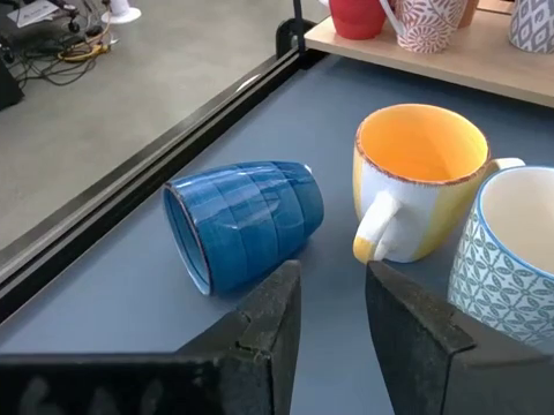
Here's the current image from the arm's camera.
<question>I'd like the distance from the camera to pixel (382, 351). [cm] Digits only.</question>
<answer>8.8</answer>
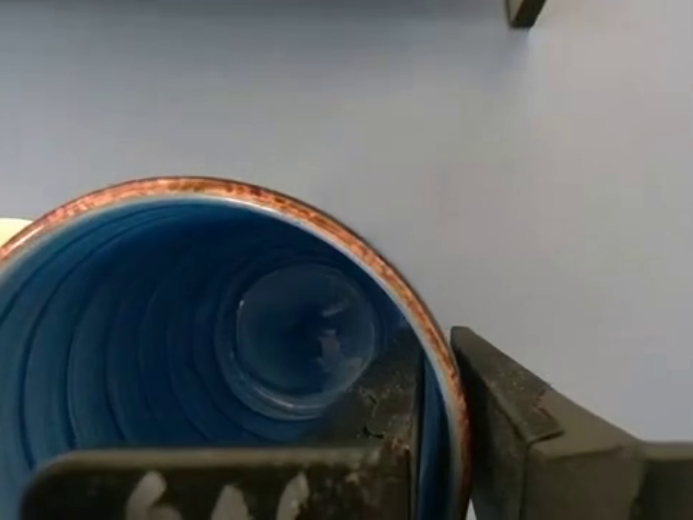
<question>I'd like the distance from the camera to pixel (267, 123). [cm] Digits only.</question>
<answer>20.4</answer>
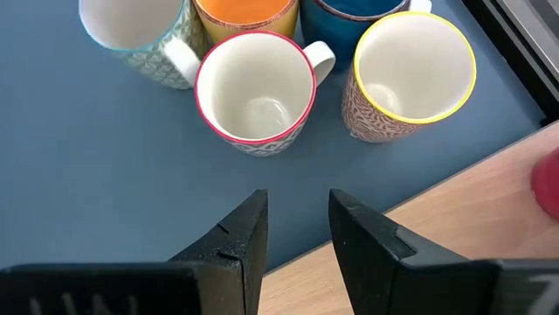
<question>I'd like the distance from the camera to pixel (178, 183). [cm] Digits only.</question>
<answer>29.5</answer>
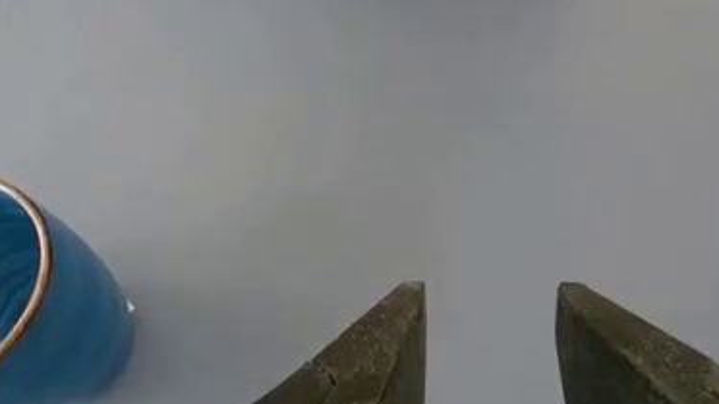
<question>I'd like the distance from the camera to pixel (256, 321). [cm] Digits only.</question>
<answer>32.4</answer>
